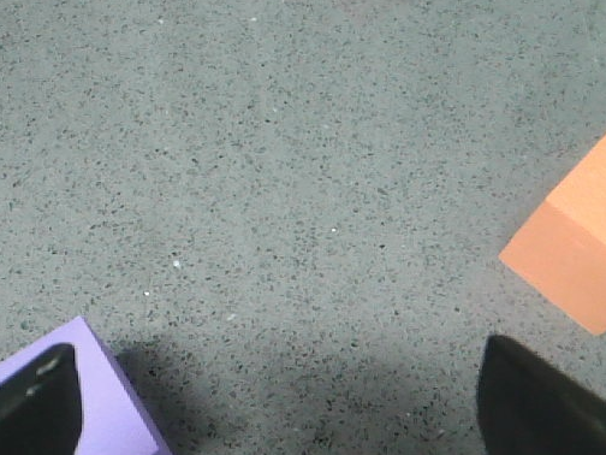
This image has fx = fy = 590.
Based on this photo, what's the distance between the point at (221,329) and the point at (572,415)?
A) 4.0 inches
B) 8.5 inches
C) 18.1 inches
B)
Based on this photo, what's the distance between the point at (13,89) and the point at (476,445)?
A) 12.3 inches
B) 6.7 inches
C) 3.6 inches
A)
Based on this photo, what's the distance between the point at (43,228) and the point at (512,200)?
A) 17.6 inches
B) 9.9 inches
B)
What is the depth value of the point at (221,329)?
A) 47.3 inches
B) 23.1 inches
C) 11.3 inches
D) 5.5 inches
C)
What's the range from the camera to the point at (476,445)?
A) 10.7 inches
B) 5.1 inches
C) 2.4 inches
A)
